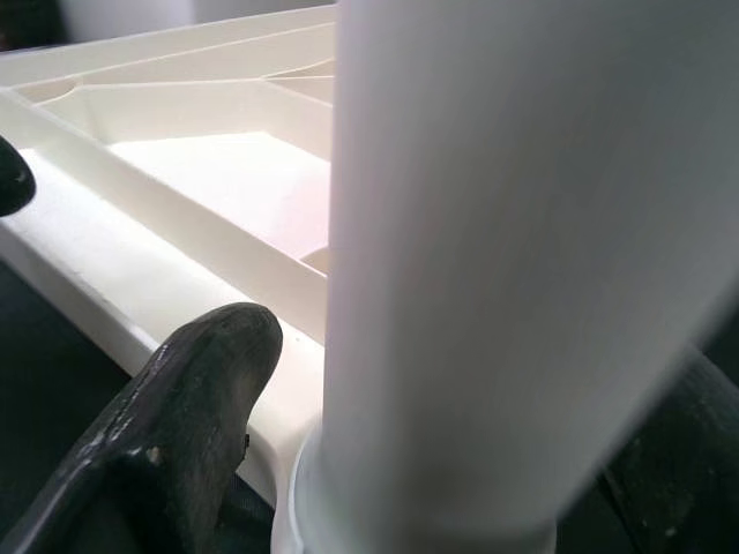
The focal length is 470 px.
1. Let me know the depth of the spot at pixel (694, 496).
~61 millimetres
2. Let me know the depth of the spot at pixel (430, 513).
~65 millimetres
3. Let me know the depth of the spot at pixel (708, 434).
~60 millimetres
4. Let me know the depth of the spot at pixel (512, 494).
~63 millimetres
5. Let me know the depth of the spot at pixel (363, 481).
~71 millimetres
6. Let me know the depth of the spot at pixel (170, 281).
~158 millimetres
